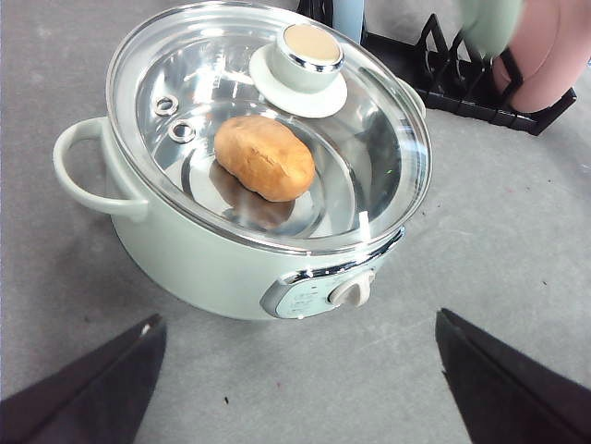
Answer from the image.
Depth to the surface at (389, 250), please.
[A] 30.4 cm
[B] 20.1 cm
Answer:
A
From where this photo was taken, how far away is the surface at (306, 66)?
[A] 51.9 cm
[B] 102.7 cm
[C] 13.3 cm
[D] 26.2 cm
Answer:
D
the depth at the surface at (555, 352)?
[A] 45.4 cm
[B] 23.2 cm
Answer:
A
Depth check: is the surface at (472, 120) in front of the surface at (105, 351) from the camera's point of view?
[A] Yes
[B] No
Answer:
B
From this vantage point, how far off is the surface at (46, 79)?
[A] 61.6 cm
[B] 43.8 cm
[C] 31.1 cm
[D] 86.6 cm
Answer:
B
